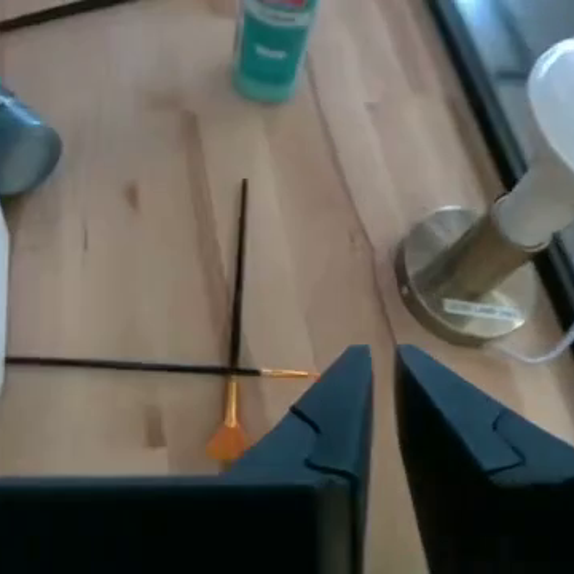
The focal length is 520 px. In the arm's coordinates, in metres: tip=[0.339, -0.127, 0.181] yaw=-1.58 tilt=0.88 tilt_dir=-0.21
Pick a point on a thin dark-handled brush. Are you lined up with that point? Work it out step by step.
Thin dark-handled brush: pixel (227, 445)
Where the gripper would land if it went straight down: (276, 486)
Error right in the image: about -0.027 m
Error up in the image: about 0.019 m
Image right, in the arm's axes = (cos(yaw), sin(yaw)) = (cos(-1.58), sin(-1.58)) = (-0.009, -1.000)
Image up, in the arm's axes = (-sin(yaw), cos(yaw)) = (1.000, -0.009)
Move = error right * image right + error up * image up = -0.027 * (-0.009, -1.000) + 0.019 * (1.000, -0.009) = (0.019, 0.027) m
Target = tip + move = (0.339, -0.127) + (0.019, 0.027) = (0.358, -0.100) m
Distance to move = sqrt(0.019^2 + 0.027^2) = 0.033 m
Lined up (within 0.02 m)? 0.033 >= 0.02, so no
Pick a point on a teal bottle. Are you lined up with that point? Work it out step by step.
Teal bottle: pixel (276, 70)
Where the gripper would land if it went straight down: (276, 486)
Error right in the image: about -0.022 m
Error up in the image: about 0.262 m
Image right, in the arm's axes = (cos(yaw), sin(yaw)) = (cos(-1.58), sin(-1.58)) = (-0.009, -1.000)
Image up, in the arm's axes = (-sin(yaw), cos(yaw)) = (1.000, -0.009)
Move = error right * image right + error up * image up = -0.022 * (-0.009, -1.000) + 0.262 * (1.000, -0.009) = (0.262, 0.020) m
Target = tip + move = (0.339, -0.127) + (0.262, 0.020) = (0.601, -0.107) m
Distance to move = sqrt(0.262^2 + 0.020^2) = 0.263 m
Lined up (within 0.02 m)? 0.263 >= 0.02, so no
